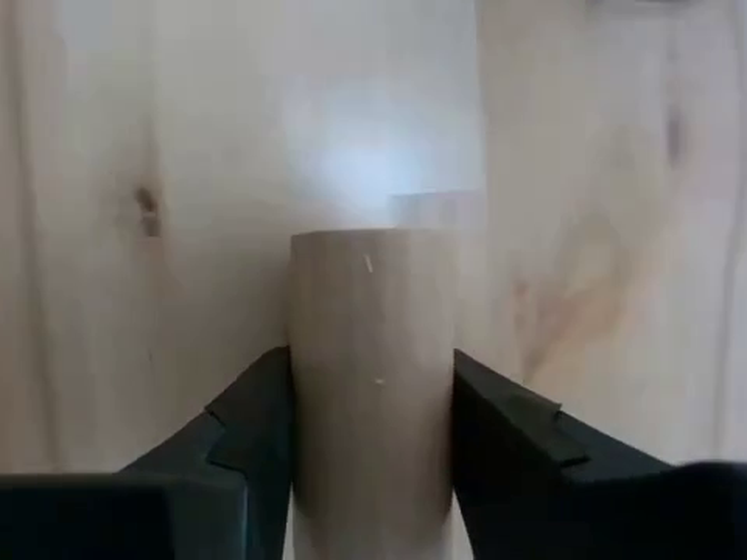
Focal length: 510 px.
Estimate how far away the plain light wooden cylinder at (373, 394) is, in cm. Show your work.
True span: about 2.6 cm
Opposite edges: (298, 394), (450, 394)
Span in pixels = 450 - 298 = 152 px
Depth = focal length * true span / span in pixels = 510 * 2.6 / 152 = 8.7 cm
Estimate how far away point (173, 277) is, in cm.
10.9
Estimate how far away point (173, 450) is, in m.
0.063
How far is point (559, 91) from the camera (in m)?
0.113
